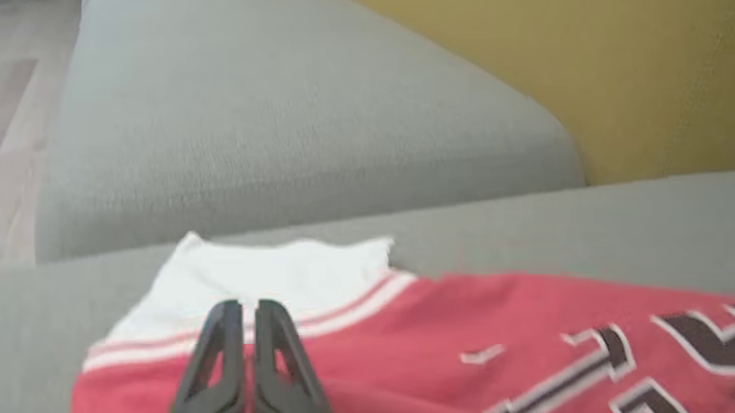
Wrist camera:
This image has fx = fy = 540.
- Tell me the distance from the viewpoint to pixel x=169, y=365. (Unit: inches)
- 8.1 in
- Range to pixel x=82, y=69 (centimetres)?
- 69.8 cm
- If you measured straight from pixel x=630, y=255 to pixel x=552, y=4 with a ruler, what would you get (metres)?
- 0.454 m
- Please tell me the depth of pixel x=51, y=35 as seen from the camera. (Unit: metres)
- 2.247 m
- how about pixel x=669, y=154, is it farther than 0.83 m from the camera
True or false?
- false
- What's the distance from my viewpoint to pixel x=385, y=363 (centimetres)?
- 20.7 cm
